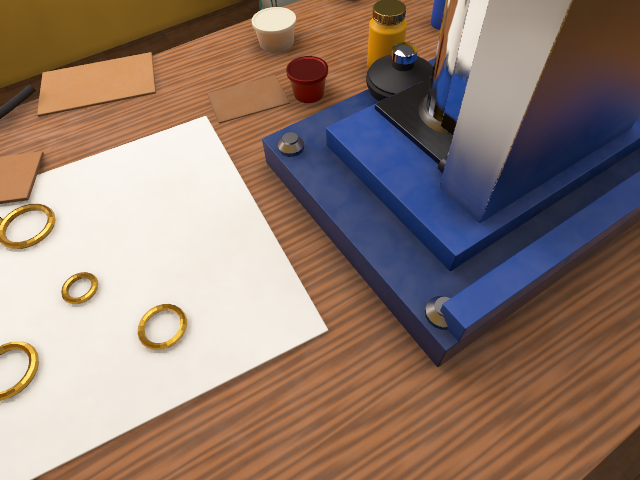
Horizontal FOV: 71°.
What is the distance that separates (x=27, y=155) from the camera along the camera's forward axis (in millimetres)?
845

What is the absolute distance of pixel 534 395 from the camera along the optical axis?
1.876 feet

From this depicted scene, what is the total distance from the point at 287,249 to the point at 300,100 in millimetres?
357

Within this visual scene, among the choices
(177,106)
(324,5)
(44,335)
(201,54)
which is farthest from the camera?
(324,5)

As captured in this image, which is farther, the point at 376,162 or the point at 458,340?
the point at 376,162

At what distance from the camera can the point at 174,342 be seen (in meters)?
0.620

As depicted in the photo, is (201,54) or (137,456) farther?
(201,54)

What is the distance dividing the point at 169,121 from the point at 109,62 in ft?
0.860

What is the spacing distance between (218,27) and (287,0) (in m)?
0.583

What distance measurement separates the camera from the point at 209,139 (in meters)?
0.859

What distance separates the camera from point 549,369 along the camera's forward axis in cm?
59.0

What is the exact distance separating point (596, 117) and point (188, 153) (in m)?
0.652

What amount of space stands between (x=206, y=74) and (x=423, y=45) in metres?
0.486

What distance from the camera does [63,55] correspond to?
2272 mm

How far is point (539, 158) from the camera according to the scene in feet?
1.842

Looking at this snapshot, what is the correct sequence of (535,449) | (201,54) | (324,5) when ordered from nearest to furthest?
1. (535,449)
2. (201,54)
3. (324,5)

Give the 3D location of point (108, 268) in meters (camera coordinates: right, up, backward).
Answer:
(-0.328, -0.044, -0.701)

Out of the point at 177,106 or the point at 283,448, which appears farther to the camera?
the point at 177,106

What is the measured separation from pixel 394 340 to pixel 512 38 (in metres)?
0.389

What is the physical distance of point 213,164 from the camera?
821 mm

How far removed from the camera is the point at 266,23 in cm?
98.8

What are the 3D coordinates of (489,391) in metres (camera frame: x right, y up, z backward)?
(0.216, -0.193, -0.577)

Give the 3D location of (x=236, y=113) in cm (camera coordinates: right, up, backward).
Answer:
(-16.6, 25.2, -90.0)
